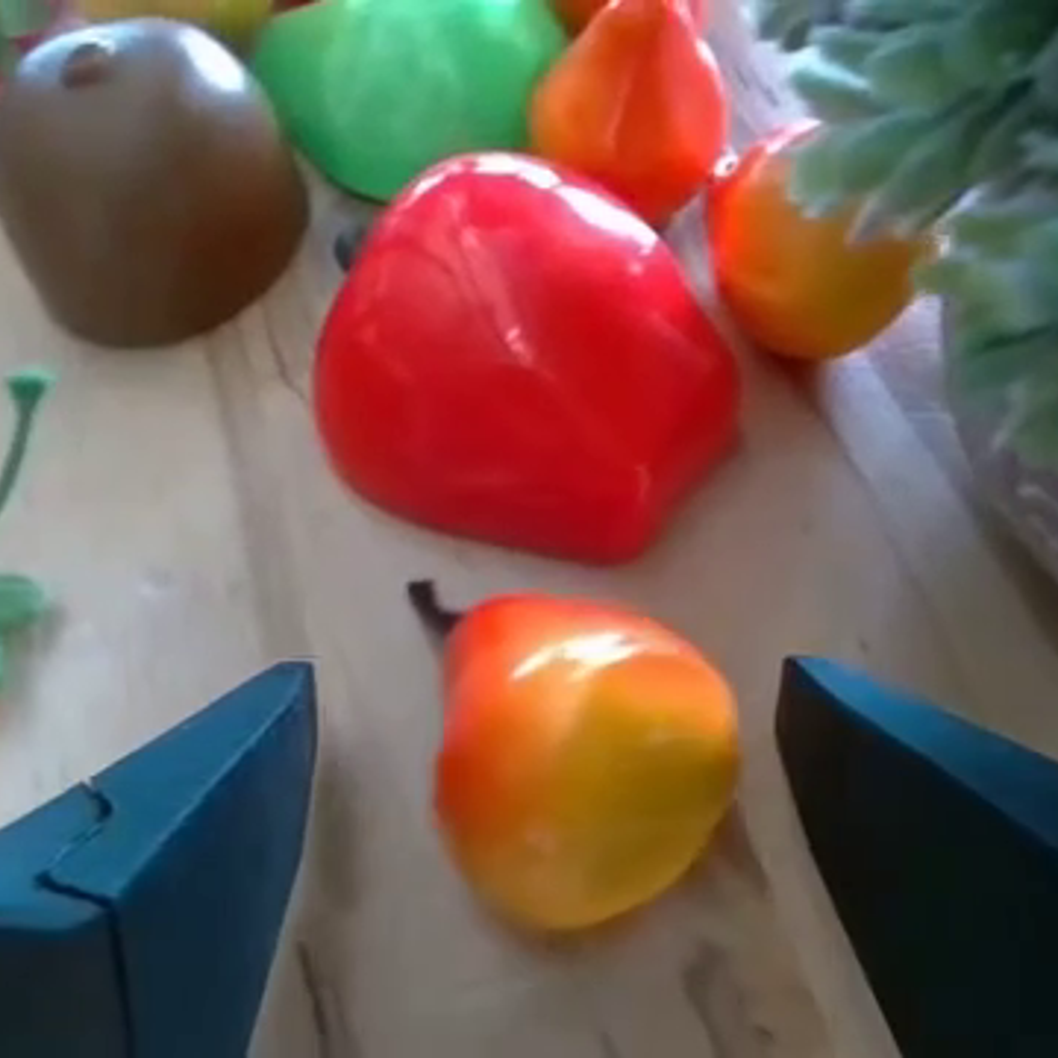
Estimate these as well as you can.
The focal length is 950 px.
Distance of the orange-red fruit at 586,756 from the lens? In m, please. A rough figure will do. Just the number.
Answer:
0.09
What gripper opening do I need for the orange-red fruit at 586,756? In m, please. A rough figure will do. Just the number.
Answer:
0.03
